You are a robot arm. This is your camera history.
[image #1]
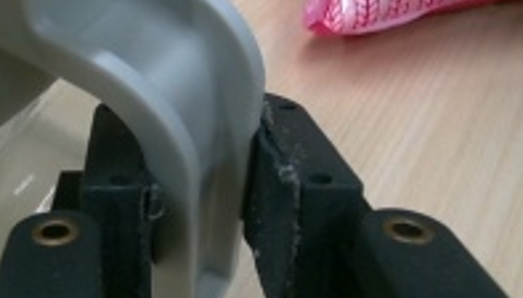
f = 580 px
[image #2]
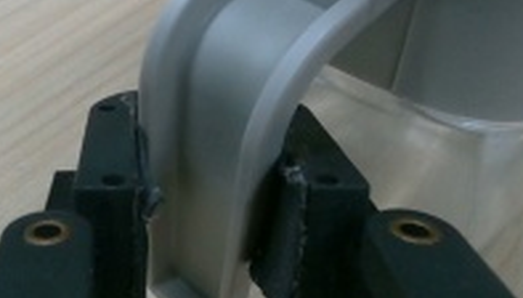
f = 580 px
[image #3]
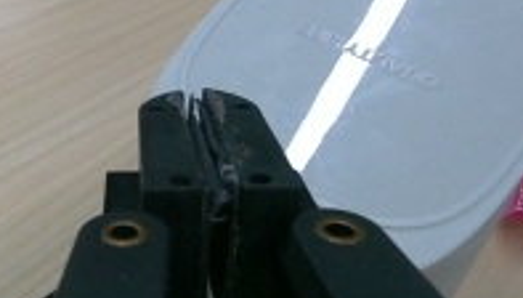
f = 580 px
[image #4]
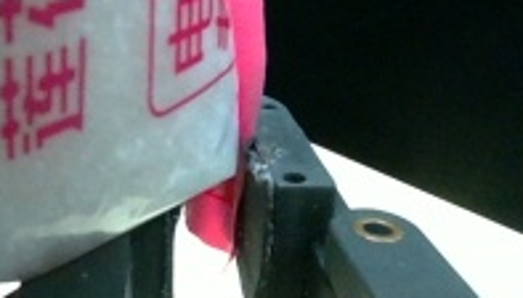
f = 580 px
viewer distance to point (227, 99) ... 7.5cm.
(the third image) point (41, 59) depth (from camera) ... 33.1cm.
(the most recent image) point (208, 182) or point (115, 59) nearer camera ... Point (115, 59).
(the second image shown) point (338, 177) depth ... 7.9cm.
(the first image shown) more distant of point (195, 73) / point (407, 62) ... Point (407, 62).
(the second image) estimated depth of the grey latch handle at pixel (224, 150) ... 7.9cm.
